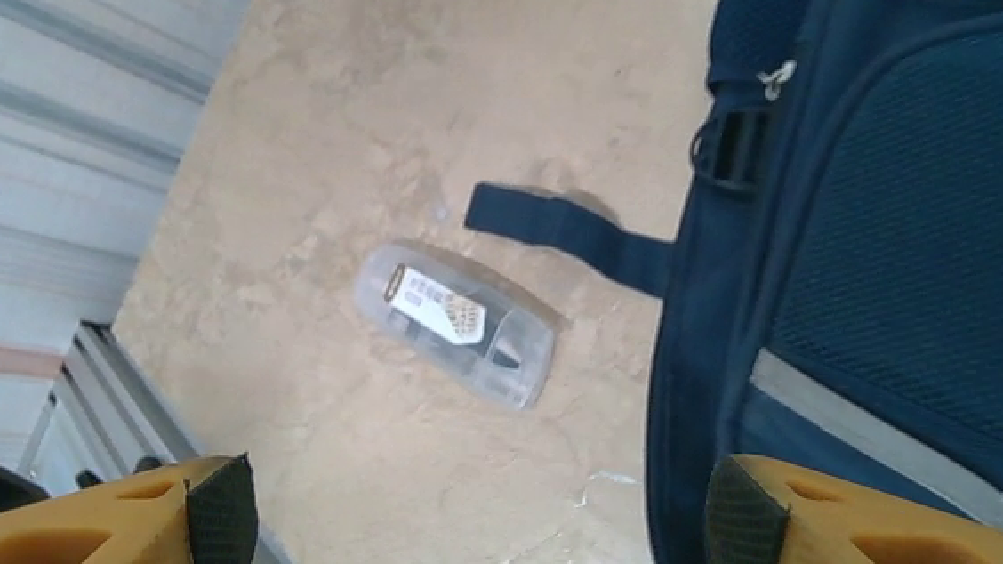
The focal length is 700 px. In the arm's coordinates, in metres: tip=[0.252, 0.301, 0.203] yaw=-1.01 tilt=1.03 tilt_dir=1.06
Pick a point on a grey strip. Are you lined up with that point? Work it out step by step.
Grey strip: pixel (804, 395)
Going straight down, the gripper lands at: (839, 508)
Gap right in the image: about 0.016 m (measured parallel to the ground, though from here the point appears left of the landing spot)
Gap up in the image: about 0.024 m
Image right, in the arm's axes = (cos(yaw), sin(yaw)) = (cos(-1.01), sin(-1.01)) = (0.532, -0.847)
Image up, in the arm's axes = (-sin(yaw), cos(yaw)) = (0.847, 0.532)
Move = gap right * image right + gap up * image up = 0.016 * (0.532, -0.847) + 0.024 * (0.847, 0.532) = (0.029, -0.001) m
Target = tip + move = (0.252, 0.301) + (0.029, -0.001) = (0.281, 0.300) m
Distance to move = sqrt(0.029^2 + (-0.001)^2) = 0.029 m
Lined up (within 0.02 m)? 0.029 >= 0.02, so no
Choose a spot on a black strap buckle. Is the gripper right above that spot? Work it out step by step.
Black strap buckle: pixel (730, 143)
Going straight down, the gripper lands at: (839, 508)
Gap right in the image: about -0.005 m
Gap up in the image: about 0.120 m
Image right, in the arm's axes = (cos(yaw), sin(yaw)) = (cos(-1.01), sin(-1.01)) = (0.532, -0.847)
Image up, in the arm's axes = (-sin(yaw), cos(yaw)) = (0.847, 0.532)
Move = gap right * image right + gap up * image up = -0.005 * (0.532, -0.847) + 0.120 * (0.847, 0.532) = (0.099, 0.068) m
Target = tip + move = (0.252, 0.301) + (0.099, 0.068) = (0.351, 0.369) m
Distance to move = sqrt(0.099^2 + 0.068^2) = 0.120 m
Lined up (within 0.02 m)? 0.120 >= 0.02, so no
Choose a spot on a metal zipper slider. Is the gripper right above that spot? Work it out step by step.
Metal zipper slider: pixel (785, 72)
Going straight down, the gripper lands at: (839, 508)
Gap right in the image: about 0.022 m (measured parallel to the ground, though from here the point appears left of the landing spot)
Gap up in the image: about 0.125 m
Image right, in the arm's axes = (cos(yaw), sin(yaw)) = (cos(-1.01), sin(-1.01)) = (0.532, -0.847)
Image up, in the arm's axes = (-sin(yaw), cos(yaw)) = (0.847, 0.532)
Move = gap right * image right + gap up * image up = 0.022 * (0.532, -0.847) + 0.125 * (0.847, 0.532) = (0.118, 0.048) m
Target = tip + move = (0.252, 0.301) + (0.118, 0.048) = (0.370, 0.349) m
Distance to move = sqrt(0.118^2 + 0.048^2) = 0.127 m
Lined up (within 0.02 m)? 0.127 >= 0.02, so no
